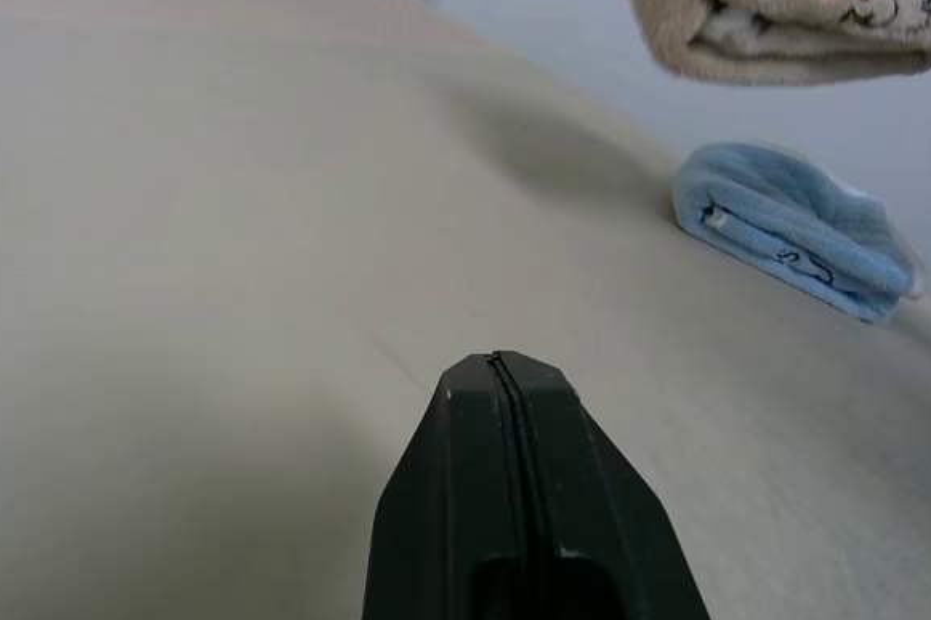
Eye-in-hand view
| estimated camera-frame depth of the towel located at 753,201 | 439 mm |
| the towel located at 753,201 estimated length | 179 mm |
